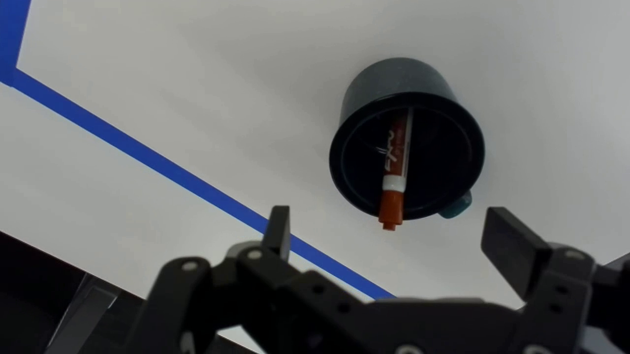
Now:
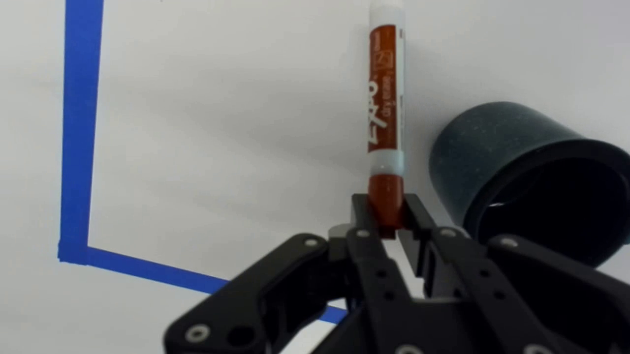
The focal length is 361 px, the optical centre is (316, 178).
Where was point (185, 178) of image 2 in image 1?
[123, 29]
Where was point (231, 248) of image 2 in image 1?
[154, 114]
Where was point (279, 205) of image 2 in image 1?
[206, 86]
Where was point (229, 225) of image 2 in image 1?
[156, 91]
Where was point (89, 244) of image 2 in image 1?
[18, 66]
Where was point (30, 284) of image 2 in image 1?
out of view
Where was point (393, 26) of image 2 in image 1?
out of view
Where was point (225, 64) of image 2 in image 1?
out of view
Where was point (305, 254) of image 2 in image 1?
on the gripper
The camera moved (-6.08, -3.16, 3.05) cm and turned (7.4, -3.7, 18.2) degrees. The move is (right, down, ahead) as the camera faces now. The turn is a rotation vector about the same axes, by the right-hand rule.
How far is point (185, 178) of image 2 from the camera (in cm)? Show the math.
Match in image 1: (123, 29)
Lens distortion: small
With the camera's turn undone = (123, 29) rotated by (-7.4, 3.7, -18.2) degrees = (130, 143)
Shift in x = 130 - 185 = -55 px
Pixels from centre = 130 - 316 = -186 px
Depth = (focal length * move right - pixels from centre * move ahead) / shift = (361 * (-6.08) - (-186) * 3.05) / (-55) = (-2194.88 - (-567.3)) / (-55) = -1627.58 / (-55) = 29.6 cm
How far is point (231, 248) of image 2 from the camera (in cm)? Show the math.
Match in image 1: (154, 114)
Lens distortion: small
With the camera's turn undone = (154, 114) rotated by (-7.4, 3.7, -18.2) degrees = (178, 210)
Shift in x = 178 - 231 = -53 px
Pixels from centre = 178 - 316 = -138 px
Depth = (focal length * move right - pixels from centre * move ahead) / shift = (361 * (-6.08) - (-138) * 3.05) / (-53) = (-2194.88 - (-420.9)) / (-53) = -1773.98 / (-53) = 33.5 cm
